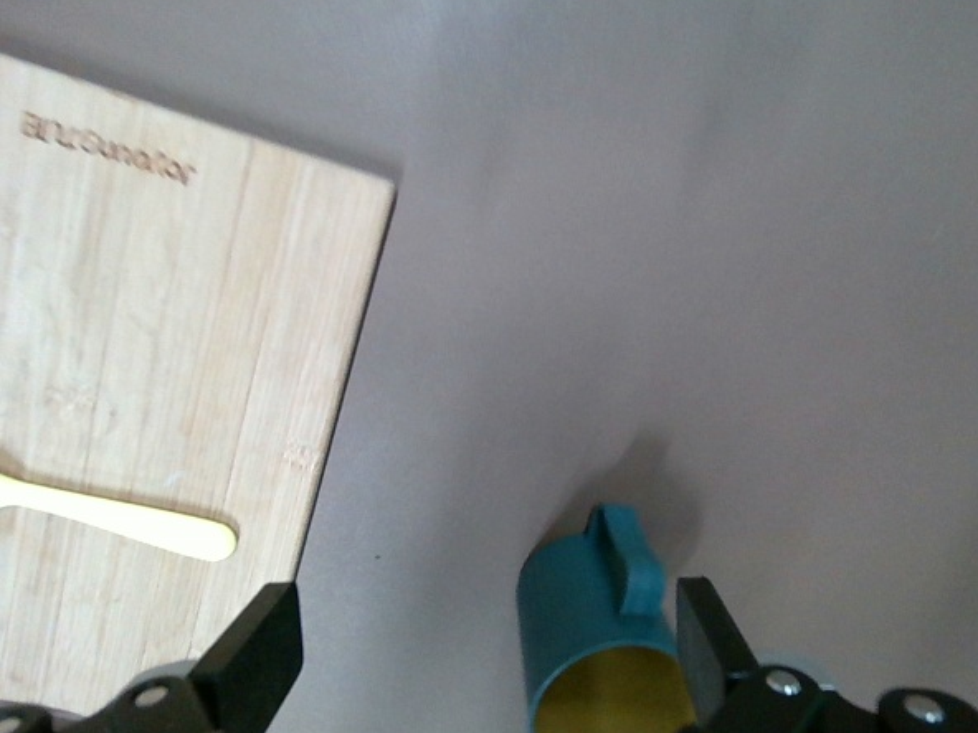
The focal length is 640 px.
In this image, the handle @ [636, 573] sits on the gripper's right.
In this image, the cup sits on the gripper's right.
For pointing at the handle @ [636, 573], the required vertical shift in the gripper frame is down.
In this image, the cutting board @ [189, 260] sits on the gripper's left.
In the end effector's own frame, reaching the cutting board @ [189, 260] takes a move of 14.2 cm to the left, 8.7 cm up and 13.3 cm forward.
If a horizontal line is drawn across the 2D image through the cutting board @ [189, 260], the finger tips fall below it.
